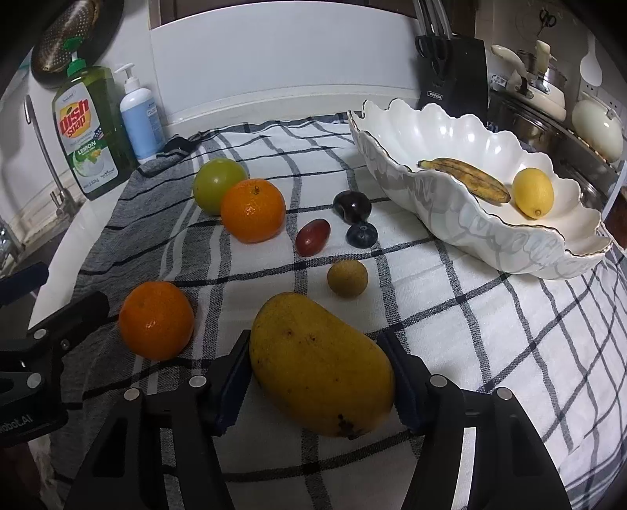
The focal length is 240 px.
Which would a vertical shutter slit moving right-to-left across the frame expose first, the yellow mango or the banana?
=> The banana
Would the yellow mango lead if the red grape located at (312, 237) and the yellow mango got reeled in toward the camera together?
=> Yes
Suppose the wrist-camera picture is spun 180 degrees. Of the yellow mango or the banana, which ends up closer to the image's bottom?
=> The banana
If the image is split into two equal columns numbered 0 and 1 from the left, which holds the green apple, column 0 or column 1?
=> Column 0
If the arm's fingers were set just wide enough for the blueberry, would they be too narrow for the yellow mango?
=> Yes
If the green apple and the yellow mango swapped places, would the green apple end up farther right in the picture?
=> Yes
